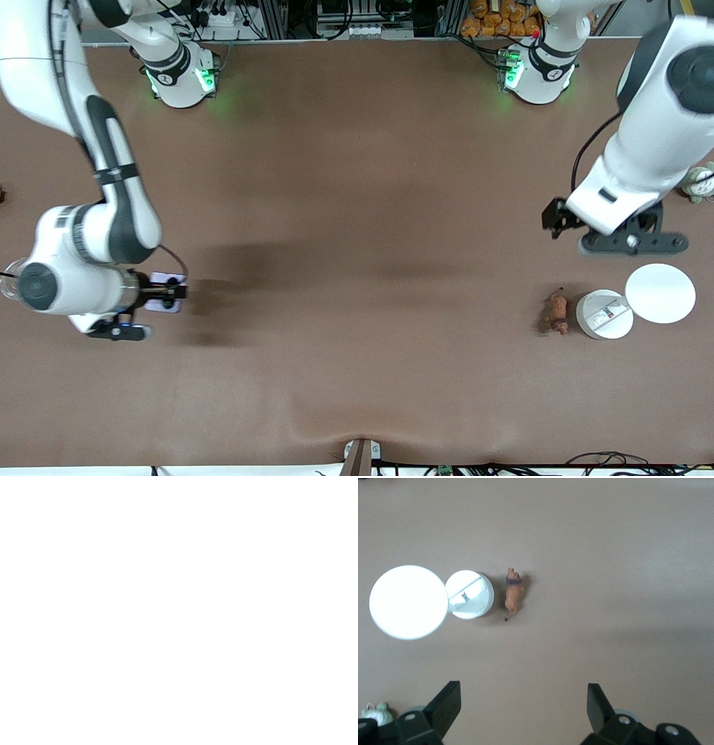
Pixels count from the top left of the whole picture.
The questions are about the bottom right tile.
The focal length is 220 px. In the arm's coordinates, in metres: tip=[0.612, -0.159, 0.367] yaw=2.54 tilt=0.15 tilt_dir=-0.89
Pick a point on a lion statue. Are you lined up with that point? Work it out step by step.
Lion statue: at (513, 594)
Where the gripper would land: (556, 632)
Gap right in the picture ≈ -0.090 m
Gap up in the picture ≈ 0.092 m
Picture right, in the arm's axes = (cos(yaw), sin(yaw)) = (cos(2.54), sin(2.54)) = (-0.824, 0.566)
Picture up, in the arm's axes = (-sin(yaw), cos(yaw)) = (-0.566, -0.824)
Move = gap right · picture right + gap up · picture up = -0.090 · (-0.824, 0.566) + 0.092 · (-0.566, -0.824) = (0.022, -0.127) m
Goal = tip + move = (0.612, -0.159) + (0.022, -0.127) = (0.634, -0.286) m
Length of the move = √(0.022² + (-0.127)²) = 0.129 m
Lined up (within 0.02 m)? 0.129 ≥ 0.02, so no
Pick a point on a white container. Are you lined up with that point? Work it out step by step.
White container: at (471, 595)
Where the gripper would land: (556, 632)
Gap right in the picture ≈ -0.207 m
Gap up in the picture ≈ 0.096 m
Picture right, in the arm's axes = (cos(yaw), sin(yaw)) = (cos(2.54), sin(2.54)) = (-0.824, 0.566)
Picture up, in the arm's axes = (-sin(yaw), cos(yaw)) = (-0.566, -0.824)
Move = gap right · picture right + gap up · picture up = -0.207 · (-0.824, 0.566) + 0.096 · (-0.566, -0.824) = (0.116, -0.196) m
Goal = tip + move = (0.612, -0.159) + (0.116, -0.196) = (0.728, -0.355) m
Length of the move = √(0.116² + (-0.196)²) = 0.228 m
Lined up (within 0.02 m)? 0.228 ≥ 0.02, so no
